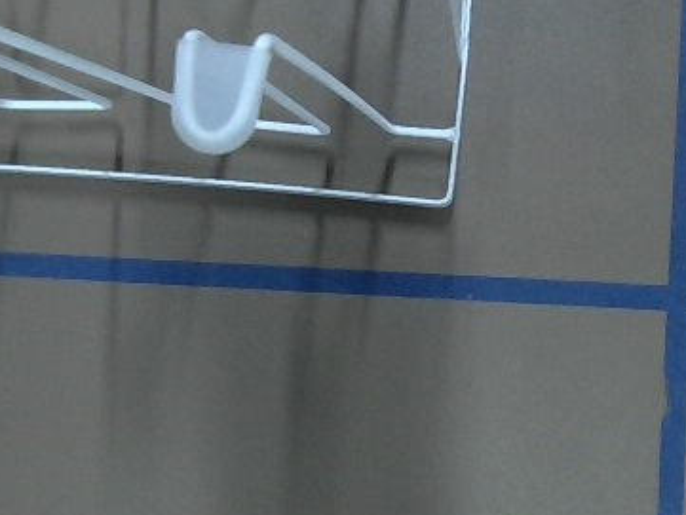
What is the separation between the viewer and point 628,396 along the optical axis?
0.332 m

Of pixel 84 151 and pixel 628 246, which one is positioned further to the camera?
pixel 84 151

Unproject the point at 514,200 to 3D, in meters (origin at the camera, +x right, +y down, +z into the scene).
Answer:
(0.067, -0.022, 0.340)

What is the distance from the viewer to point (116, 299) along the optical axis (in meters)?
0.366

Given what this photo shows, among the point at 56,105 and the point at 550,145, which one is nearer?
the point at 550,145

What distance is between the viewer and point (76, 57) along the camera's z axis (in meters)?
0.365

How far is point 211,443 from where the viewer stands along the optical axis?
0.359 m

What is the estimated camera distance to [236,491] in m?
0.358

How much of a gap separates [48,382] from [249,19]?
0.548 feet

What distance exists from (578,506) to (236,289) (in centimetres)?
15.9

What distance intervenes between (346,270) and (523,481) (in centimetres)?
10.8

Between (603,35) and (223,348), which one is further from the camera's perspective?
(223,348)

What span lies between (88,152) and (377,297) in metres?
0.131

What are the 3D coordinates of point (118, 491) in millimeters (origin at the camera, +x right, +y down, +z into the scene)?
(-89, 93, 366)

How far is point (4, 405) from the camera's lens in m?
0.374

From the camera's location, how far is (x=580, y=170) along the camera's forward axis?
0.336 metres

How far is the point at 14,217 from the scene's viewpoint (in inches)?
14.71

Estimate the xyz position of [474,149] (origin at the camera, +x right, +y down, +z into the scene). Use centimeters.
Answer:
(5.2, -4.3, 34.3)

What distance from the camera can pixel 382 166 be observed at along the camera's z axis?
0.347m

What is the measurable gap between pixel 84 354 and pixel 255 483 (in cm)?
8.6

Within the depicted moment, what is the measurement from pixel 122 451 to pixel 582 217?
20.5 cm
